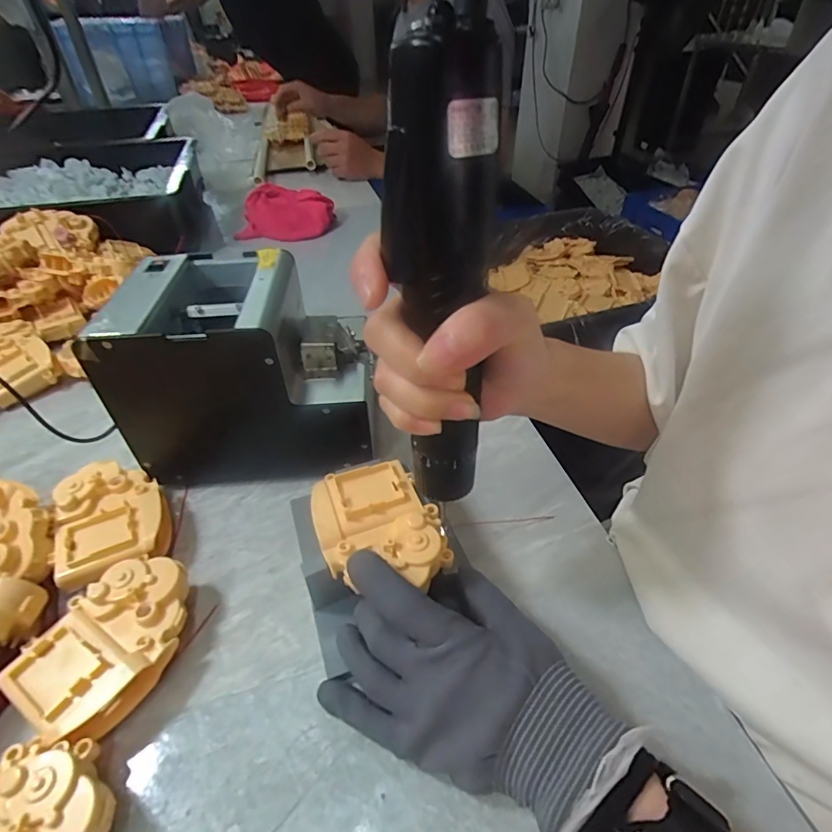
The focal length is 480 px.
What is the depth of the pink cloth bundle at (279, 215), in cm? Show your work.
Edge pixels: (244, 211), (336, 215)
True size ≈ 15.3 cm
Apparent size = √((336 − 244)² + (215 − 211)²) = 92 px
Depth = focal length × true size / apparent size = 480 × 15.3 / 92 = 79.8 cm
